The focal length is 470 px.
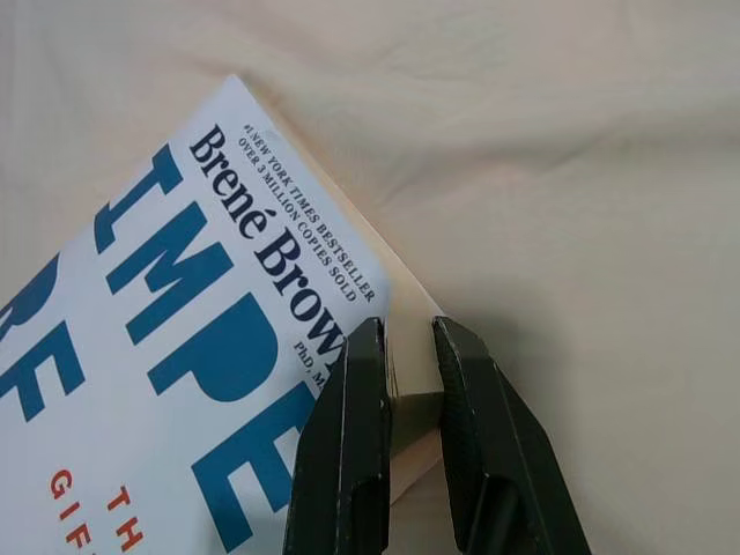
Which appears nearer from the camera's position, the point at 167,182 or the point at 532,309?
the point at 532,309

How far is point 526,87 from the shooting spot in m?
0.117

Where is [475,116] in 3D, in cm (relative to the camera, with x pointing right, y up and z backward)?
(2.7, 4.0, -12.0)

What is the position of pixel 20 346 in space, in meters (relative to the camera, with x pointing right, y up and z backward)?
(-0.114, -0.024, -0.155)

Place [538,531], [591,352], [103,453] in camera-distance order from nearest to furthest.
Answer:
[538,531], [591,352], [103,453]

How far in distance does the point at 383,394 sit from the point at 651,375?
0.059 meters

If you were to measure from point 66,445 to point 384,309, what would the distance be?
0.098m

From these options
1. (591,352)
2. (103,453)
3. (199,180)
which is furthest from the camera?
(199,180)

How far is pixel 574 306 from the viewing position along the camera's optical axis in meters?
0.105

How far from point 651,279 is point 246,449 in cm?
9.7

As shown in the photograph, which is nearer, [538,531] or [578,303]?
[538,531]

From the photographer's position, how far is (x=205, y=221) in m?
0.139

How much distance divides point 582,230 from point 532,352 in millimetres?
30

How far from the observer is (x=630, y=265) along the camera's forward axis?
10.2 cm

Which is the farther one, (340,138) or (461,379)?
(340,138)

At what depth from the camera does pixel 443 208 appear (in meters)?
0.121

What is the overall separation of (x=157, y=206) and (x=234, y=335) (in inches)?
2.15

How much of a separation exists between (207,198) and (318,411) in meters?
0.090

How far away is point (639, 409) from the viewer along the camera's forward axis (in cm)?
9.5

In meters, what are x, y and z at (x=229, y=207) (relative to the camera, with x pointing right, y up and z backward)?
(-0.041, 0.020, -0.138)

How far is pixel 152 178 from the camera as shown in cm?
15.3

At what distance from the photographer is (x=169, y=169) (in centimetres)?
15.1

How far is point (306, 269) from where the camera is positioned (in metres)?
0.123
